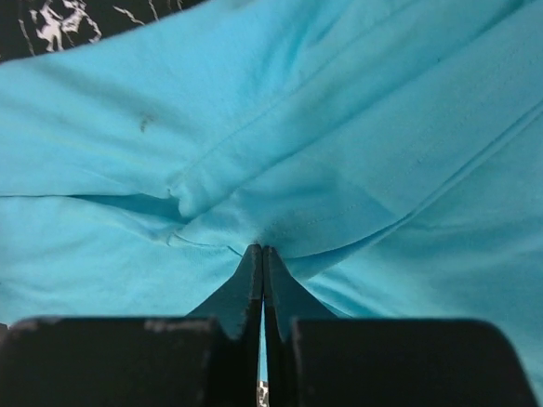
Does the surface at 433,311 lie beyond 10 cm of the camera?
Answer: yes
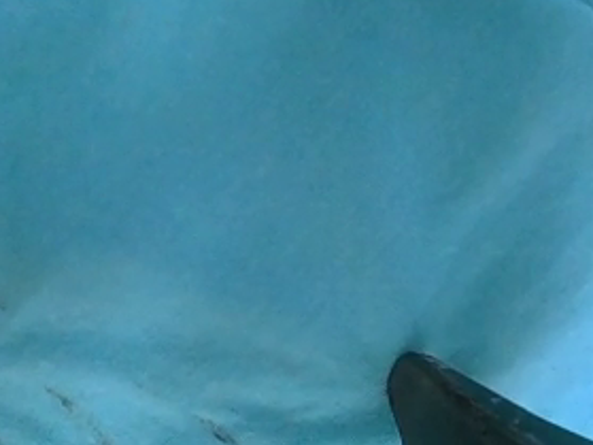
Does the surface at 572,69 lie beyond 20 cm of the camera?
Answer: no
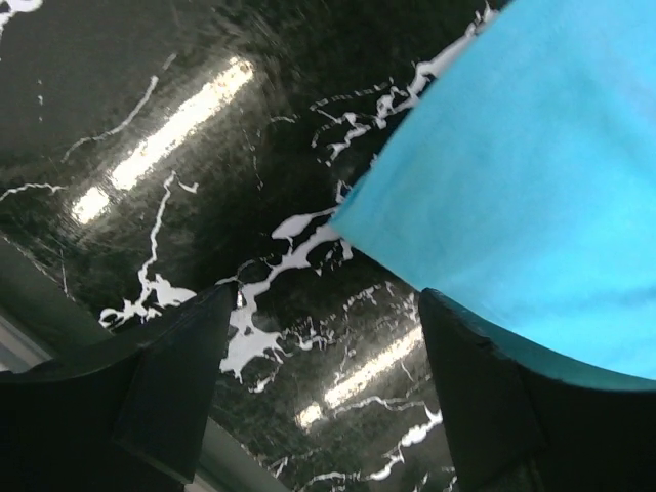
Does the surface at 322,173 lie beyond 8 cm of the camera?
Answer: yes
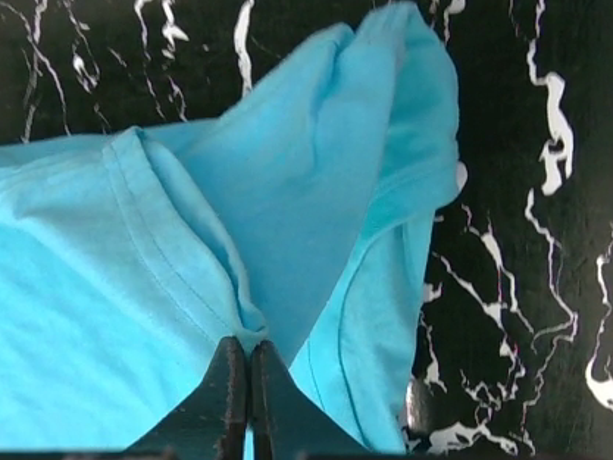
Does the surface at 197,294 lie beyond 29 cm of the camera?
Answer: no
